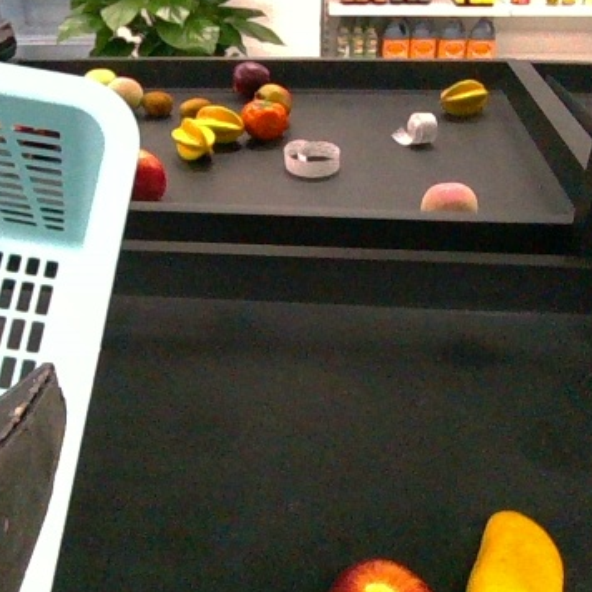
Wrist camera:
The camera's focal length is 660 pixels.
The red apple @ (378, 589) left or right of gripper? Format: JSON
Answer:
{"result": "right"}
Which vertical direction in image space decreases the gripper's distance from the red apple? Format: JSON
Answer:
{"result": "down"}
